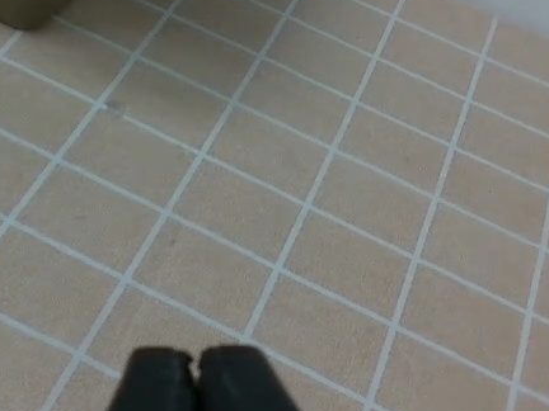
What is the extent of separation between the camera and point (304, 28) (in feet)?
1.824

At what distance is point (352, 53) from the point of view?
1.814 feet

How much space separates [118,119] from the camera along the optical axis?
470 millimetres

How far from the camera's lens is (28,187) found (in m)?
0.430

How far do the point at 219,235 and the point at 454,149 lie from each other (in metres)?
0.136

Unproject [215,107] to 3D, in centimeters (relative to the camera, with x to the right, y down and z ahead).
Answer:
(-2.5, -4.2, 49.5)

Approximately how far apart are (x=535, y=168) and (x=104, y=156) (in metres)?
0.202

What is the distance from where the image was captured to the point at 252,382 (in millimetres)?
106

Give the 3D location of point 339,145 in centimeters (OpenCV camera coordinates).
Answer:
(2.8, -2.6, 50.5)

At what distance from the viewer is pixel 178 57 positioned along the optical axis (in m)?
0.510

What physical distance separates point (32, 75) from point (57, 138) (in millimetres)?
37

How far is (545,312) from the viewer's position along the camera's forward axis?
1.552ft

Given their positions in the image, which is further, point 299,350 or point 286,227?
point 286,227

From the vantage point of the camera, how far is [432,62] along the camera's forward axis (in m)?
0.568

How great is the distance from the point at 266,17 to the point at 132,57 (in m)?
0.083

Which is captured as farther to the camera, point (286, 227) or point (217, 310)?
point (286, 227)

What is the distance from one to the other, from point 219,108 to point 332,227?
0.074 metres

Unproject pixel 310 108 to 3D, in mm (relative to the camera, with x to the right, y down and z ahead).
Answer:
(16, -43, 515)

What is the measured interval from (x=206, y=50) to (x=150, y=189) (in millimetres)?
98

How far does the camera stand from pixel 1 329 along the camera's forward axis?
384mm
